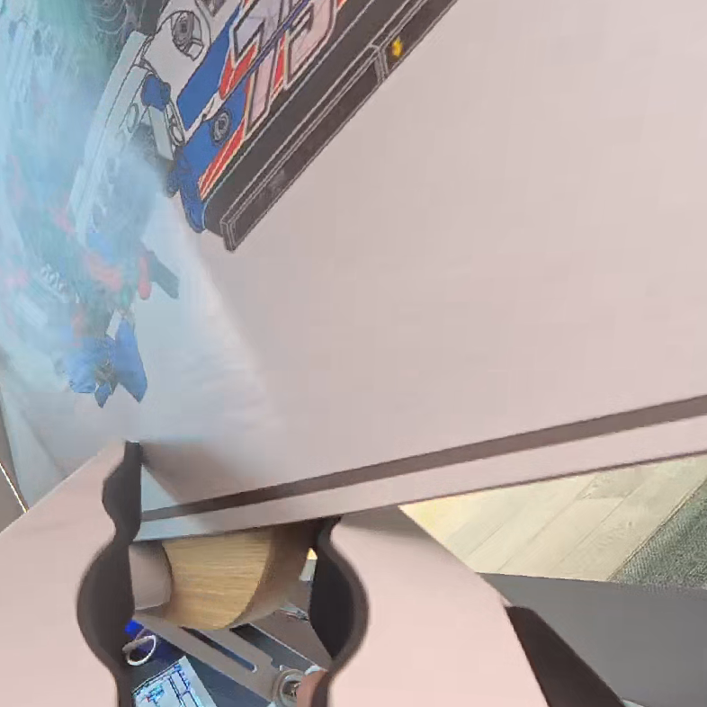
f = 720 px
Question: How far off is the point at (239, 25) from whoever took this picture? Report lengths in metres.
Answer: approx. 0.119 m

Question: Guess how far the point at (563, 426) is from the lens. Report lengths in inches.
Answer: approx. 3.4 in

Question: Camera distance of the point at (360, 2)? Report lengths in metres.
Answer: approx. 0.104 m

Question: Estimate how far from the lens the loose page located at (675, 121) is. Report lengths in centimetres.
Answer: approx. 8.1 cm

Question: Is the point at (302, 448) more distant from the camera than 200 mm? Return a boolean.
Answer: false

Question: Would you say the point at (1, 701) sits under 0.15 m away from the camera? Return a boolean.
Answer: true

